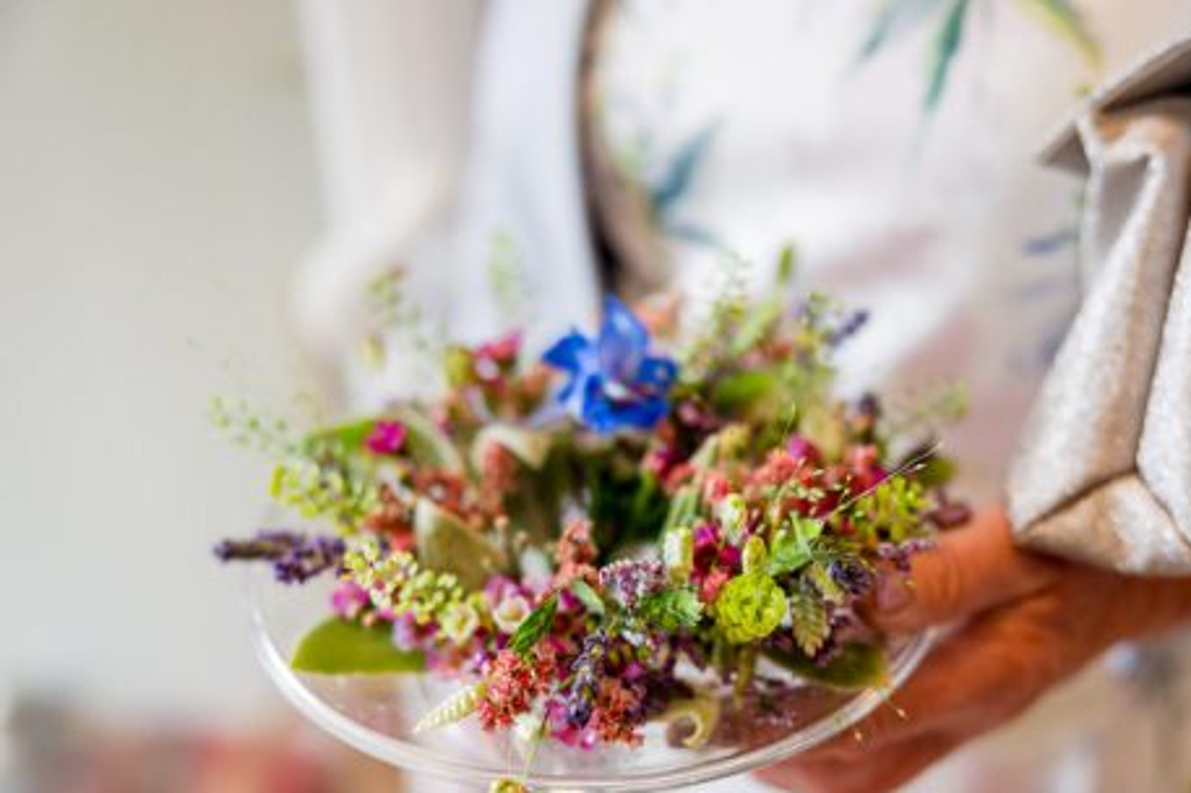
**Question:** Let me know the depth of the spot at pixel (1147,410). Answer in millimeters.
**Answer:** about 713 mm

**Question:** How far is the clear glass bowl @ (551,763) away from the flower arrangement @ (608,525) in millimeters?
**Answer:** about 90 mm

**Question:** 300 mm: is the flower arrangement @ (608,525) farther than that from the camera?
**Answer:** yes

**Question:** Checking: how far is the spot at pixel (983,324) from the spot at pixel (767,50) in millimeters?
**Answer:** about 133 mm

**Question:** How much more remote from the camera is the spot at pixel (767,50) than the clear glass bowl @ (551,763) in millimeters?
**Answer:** about 182 mm

